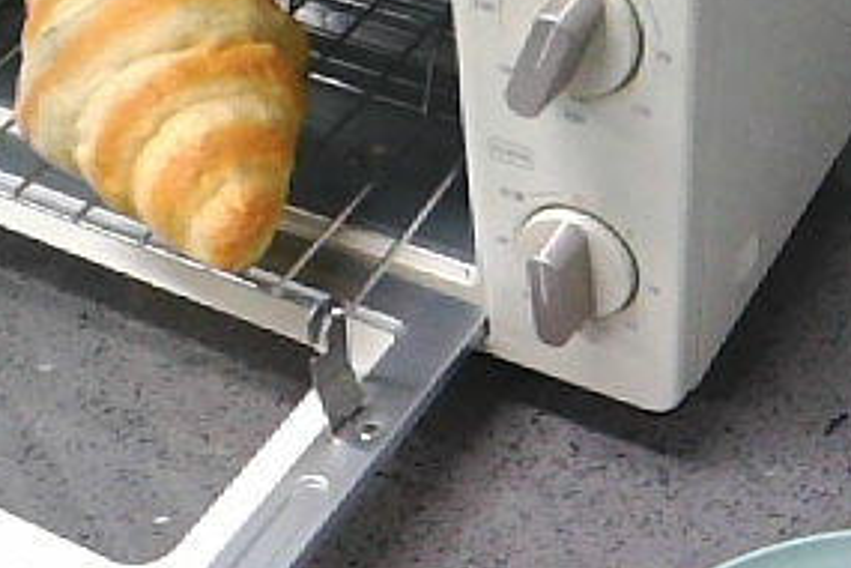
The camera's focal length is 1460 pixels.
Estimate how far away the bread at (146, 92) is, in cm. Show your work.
Actual size ≈ 8.4 cm
Edges: (21, 46), (295, 149)
Size in the image = sqrt((295 - 21)^2 + (149 - 46)^2) = 293 px
Depth = focal length * actual size / size in the image = 1460 * 8.4 / 293 = 41.9 cm
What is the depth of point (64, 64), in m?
0.403
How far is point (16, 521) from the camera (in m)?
0.396
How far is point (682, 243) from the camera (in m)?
0.379
